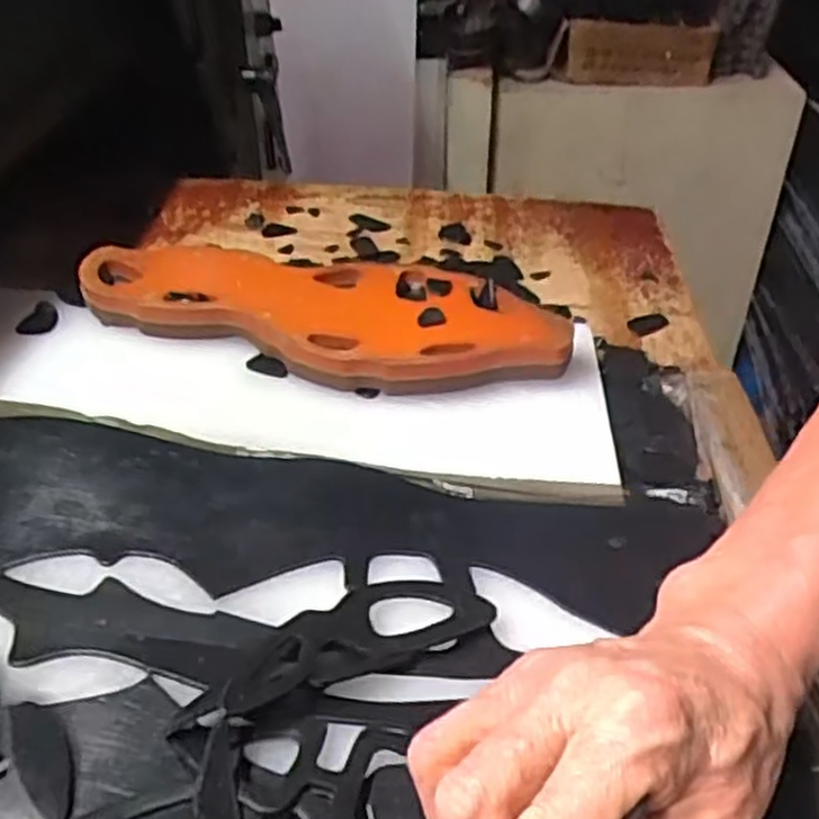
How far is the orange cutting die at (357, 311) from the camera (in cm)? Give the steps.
Opposite edges: (82, 295), (574, 342)
Real size ≈ 30.8 cm
Size in the image = sqrt((574 - 82)^2 + (342 - 295)^2) = 494 px
Focal length ≈ 860 px
Distance = focal length * real size / size in the image = 860 * 30.8 / 494 = 53.6 cm
